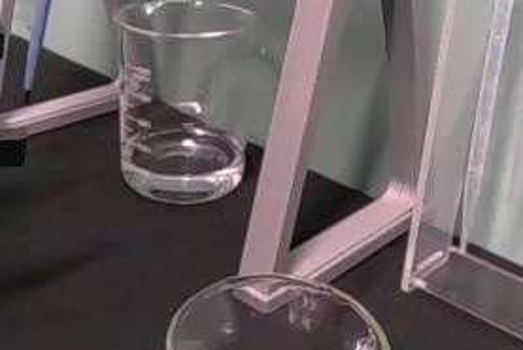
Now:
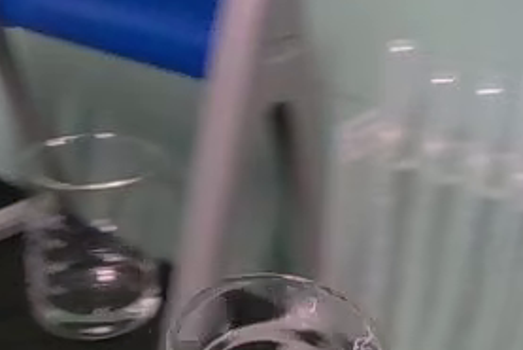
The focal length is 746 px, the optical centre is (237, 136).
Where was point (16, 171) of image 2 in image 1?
[105, 59]
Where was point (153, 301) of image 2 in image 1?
[243, 172]
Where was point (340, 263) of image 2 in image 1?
[447, 109]
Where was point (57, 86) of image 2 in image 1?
out of view
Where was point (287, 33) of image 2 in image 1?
out of view
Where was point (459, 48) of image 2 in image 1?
out of view
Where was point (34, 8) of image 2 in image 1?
out of view
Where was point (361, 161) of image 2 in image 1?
out of view
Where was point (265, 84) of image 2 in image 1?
out of view
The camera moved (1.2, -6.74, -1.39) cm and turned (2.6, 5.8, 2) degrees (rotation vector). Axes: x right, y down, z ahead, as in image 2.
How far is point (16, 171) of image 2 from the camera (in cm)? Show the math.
In image 1: (105, 59)
Lens distortion: small
With the camera's turn undone = (105, 59) rotated by (-2.6, -5.8, -2) degrees = (24, 98)
Parallax in y = 98 - 171 = -73 px
Pixels from centre = 98 - 136 = -38 px
Depth = (focal length * move down - pixels from centre * move ahead) / parallax = (746 * (-6.74) - (-38) * (-1.39)) / (-73) = (-5028.04 - 52.82) / (-73) = -5080.86 / (-73) = 69.6 cm
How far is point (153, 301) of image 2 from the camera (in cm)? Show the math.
In image 1: (243, 172)
Lens distortion: small
With the camera's turn undone = (243, 172) rotated by (-2.6, -5.8, -2) degrees = (169, 207)
Parallax in y = 207 - 301 = -94 px
Pixels from centre = 207 - 136 = 71 px
Depth = (focal length * move down - pixels from centre * move ahead) / parallax = (746 * (-6.74) - 71 * (-1.39)) / (-94) = (-5028.04 - (-98.69)) / (-94) = -4929.35 / (-94) = 52.4 cm
